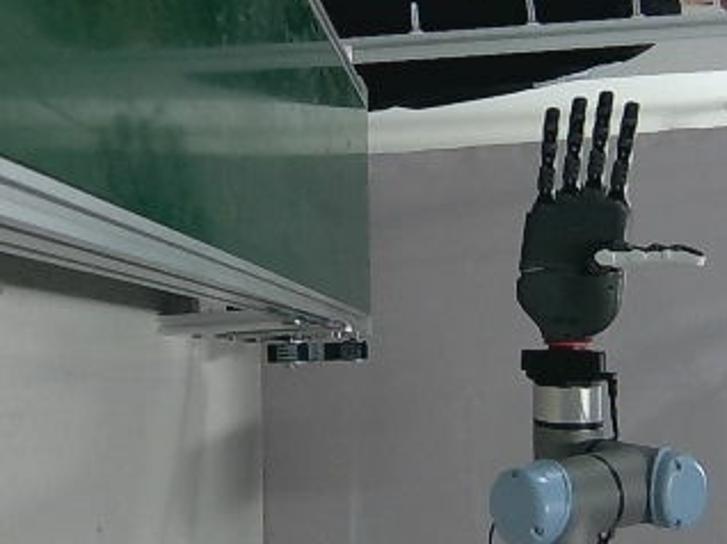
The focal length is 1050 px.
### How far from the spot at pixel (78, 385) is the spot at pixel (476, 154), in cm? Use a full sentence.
The spot at pixel (78, 385) lies at a distance from the spot at pixel (476, 154) of about 81.4 centimeters.

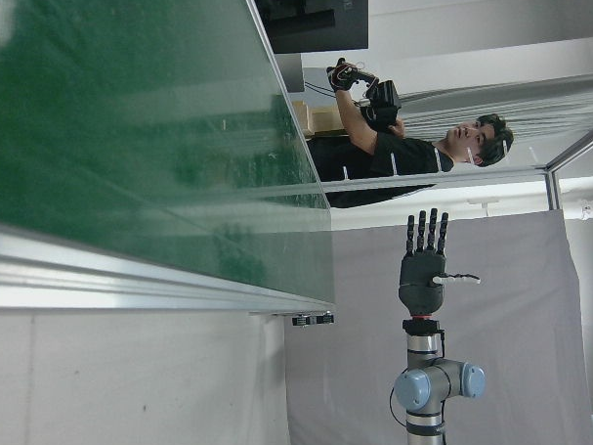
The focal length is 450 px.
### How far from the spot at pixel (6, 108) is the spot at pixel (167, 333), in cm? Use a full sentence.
The spot at pixel (6, 108) lies at a distance from the spot at pixel (167, 333) of about 58.7 centimeters.

